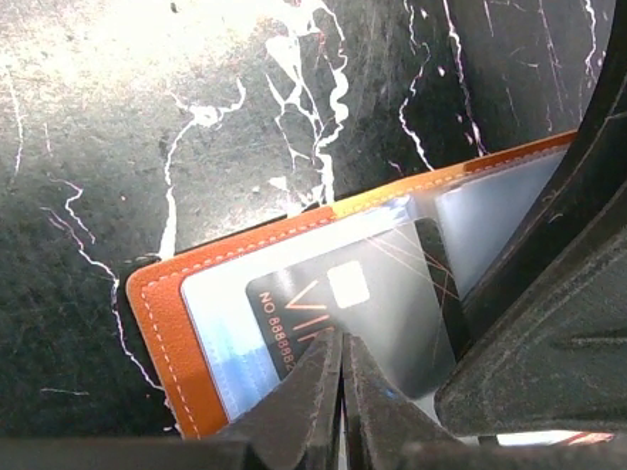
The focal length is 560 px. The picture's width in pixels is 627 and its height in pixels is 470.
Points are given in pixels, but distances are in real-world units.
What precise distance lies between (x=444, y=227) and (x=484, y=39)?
0.065 m

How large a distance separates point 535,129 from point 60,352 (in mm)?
159

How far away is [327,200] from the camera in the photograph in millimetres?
159

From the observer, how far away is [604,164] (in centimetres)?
13.5

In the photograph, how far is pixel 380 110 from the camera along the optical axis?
163 millimetres

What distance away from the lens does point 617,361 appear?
118mm

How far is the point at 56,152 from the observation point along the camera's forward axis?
0.429 feet

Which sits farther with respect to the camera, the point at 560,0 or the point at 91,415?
the point at 560,0

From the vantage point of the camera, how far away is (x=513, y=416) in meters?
0.126

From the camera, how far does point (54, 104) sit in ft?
0.426

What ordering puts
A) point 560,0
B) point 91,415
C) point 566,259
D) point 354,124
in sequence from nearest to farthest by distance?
point 566,259, point 91,415, point 354,124, point 560,0

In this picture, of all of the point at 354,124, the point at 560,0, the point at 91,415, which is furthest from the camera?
the point at 560,0

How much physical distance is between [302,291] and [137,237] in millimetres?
43

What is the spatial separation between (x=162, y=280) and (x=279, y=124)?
51mm

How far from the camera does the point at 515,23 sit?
0.179m

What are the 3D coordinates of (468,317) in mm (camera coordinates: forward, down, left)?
(154, 23, -44)

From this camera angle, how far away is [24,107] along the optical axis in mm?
127

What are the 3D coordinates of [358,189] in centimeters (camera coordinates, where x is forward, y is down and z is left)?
(16.2, -1.3, -1.3)

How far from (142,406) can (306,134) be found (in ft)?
0.275

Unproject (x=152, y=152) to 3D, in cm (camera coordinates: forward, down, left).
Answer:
(13.9, -2.0, 3.9)

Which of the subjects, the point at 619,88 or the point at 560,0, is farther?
the point at 560,0

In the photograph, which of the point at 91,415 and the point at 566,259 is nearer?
the point at 566,259
